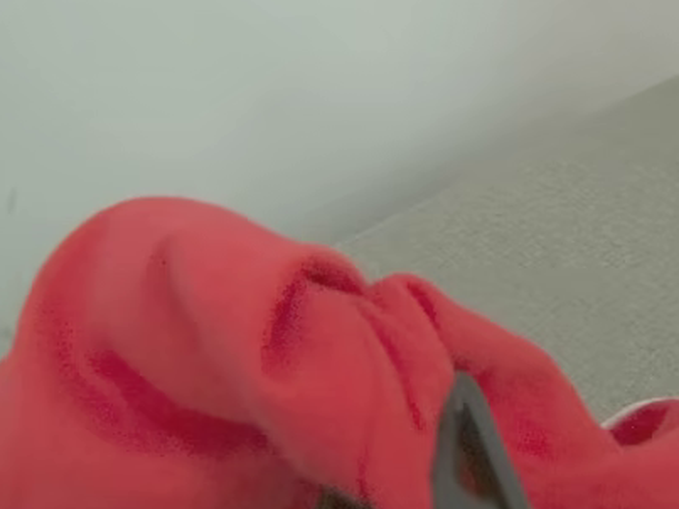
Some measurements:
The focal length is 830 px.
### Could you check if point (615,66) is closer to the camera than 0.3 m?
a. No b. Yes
a

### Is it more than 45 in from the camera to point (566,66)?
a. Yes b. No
b

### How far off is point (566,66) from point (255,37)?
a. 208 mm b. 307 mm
b

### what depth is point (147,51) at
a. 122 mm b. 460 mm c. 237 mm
b

